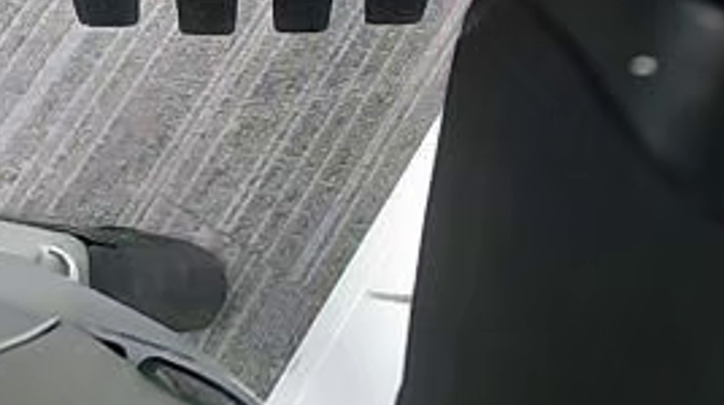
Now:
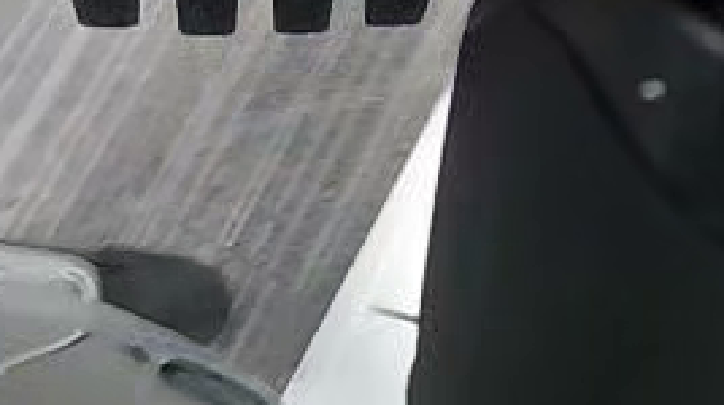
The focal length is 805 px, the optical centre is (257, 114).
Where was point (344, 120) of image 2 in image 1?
[351, 112]
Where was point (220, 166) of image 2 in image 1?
[223, 151]
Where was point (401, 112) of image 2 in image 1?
[408, 107]
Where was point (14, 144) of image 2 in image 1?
[19, 118]
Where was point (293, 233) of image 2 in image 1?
[294, 223]
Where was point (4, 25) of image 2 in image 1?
out of view
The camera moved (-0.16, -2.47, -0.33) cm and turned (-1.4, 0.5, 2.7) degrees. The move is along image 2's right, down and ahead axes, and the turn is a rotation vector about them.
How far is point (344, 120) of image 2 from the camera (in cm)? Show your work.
Same point in image 1: (351, 112)
Lens distortion: small
With the camera's turn undone = (351, 112) rotated by (1.4, -0.5, -2.7) degrees = (343, 88)
Shift in y = 88 - 120 = -32 px
Pixels from centre = 88 - 114 = -26 px
Depth = (focal length * move down - pixels from centre * move ahead) / shift = (805 * (-2.47) - (-26) * (-0.33)) / (-32) = (-1988.35 - 8.58) / (-32) = -1996.93 / (-32) = 62.4 cm
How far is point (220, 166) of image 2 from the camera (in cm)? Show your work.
Same point in image 1: (223, 151)
Lens distortion: small
With the camera's turn undone = (223, 151) rotated by (1.4, -0.5, -2.7) degrees = (217, 133)
Shift in y = 133 - 166 = -33 px
Pixels from centre = 133 - 114 = 19 px
Depth = (focal length * move down - pixels from centre * move ahead) / shift = (805 * (-2.47) - 19 * (-0.33)) / (-33) = (-1988.35 - (-6.27)) / (-33) = -1982.08 / (-33) = 60.1 cm
